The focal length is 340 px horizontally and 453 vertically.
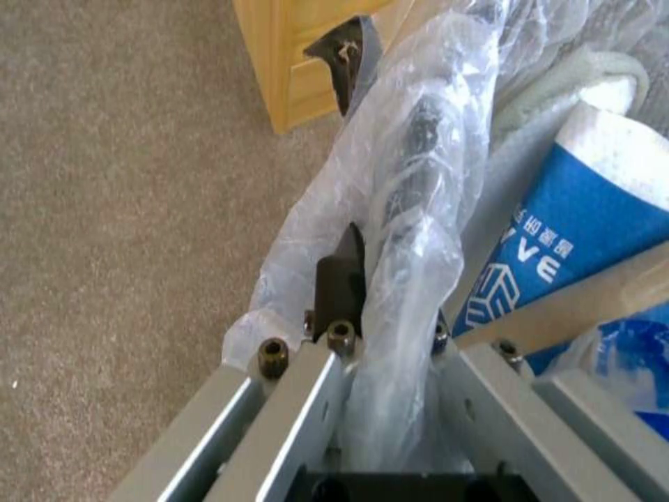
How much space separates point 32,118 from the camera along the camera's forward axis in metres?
0.387

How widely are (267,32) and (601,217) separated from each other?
330 millimetres

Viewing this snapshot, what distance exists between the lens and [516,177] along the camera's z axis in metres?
0.158

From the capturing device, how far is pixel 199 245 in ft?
1.279

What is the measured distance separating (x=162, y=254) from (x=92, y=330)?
89mm

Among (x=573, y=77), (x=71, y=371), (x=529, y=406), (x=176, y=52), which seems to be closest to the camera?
(x=529, y=406)

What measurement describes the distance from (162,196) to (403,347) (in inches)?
14.78

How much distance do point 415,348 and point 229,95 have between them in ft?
1.342

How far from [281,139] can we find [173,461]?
1.298 feet

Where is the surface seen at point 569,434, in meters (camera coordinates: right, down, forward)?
(0.048, 0.027, 0.067)

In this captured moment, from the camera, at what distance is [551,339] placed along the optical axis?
13.8cm

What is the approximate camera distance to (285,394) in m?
0.078

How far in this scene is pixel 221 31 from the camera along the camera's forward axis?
0.449 metres

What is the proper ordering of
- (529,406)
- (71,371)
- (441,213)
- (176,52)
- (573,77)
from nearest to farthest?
(529,406), (441,213), (573,77), (71,371), (176,52)

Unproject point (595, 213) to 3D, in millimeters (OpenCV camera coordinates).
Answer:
(106, -12, 134)

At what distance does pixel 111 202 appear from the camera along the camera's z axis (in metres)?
0.382

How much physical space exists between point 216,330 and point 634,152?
0.358 meters

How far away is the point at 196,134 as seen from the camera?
0.416m

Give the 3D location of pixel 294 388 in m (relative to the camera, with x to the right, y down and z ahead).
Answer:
(-0.009, 0.024, 0.080)

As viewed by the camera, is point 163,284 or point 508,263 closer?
point 508,263

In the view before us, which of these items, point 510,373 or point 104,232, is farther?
point 104,232

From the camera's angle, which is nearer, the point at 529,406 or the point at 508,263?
the point at 529,406

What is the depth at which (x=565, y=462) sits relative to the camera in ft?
0.204
